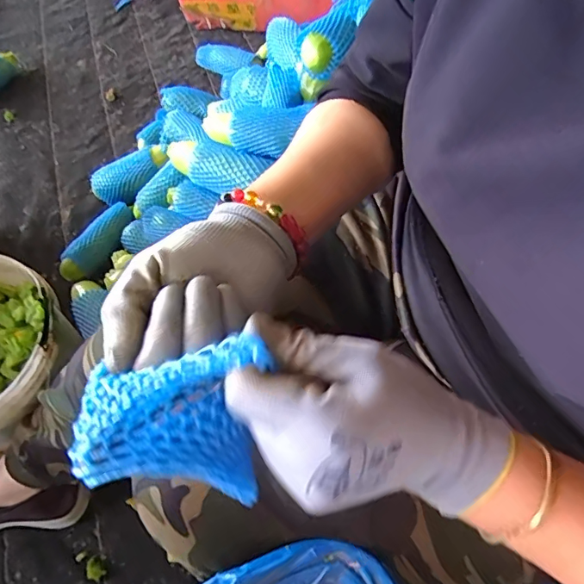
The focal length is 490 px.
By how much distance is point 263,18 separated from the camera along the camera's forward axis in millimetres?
1233

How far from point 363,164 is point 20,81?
1.234 metres

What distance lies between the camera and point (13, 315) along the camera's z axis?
0.650 meters

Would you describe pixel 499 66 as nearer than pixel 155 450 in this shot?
Yes

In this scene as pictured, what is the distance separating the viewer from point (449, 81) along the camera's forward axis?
9.34 inches

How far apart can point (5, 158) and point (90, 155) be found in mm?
197

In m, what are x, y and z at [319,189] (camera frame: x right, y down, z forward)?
(0.020, -0.074, 0.352)

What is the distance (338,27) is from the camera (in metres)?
0.675

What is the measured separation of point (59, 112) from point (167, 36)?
36.9cm

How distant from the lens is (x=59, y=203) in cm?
104.5

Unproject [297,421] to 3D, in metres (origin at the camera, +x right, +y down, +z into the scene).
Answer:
(0.002, 0.057, 0.215)

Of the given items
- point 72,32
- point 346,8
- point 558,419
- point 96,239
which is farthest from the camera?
point 72,32

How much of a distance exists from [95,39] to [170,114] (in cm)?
62.8

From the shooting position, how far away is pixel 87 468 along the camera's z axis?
0.244 meters

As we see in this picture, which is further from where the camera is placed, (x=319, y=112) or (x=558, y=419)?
(x=319, y=112)

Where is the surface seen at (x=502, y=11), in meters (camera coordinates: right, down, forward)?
(0.093, -0.123, 0.214)

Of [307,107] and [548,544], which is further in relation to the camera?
[307,107]

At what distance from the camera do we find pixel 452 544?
35.5 cm

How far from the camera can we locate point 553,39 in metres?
0.199

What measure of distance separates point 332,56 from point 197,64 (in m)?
0.658

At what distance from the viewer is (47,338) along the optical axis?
62.3 cm

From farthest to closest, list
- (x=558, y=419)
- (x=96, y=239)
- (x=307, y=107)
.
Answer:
1. (x=96, y=239)
2. (x=307, y=107)
3. (x=558, y=419)

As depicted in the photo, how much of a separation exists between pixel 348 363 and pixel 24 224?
0.987 m
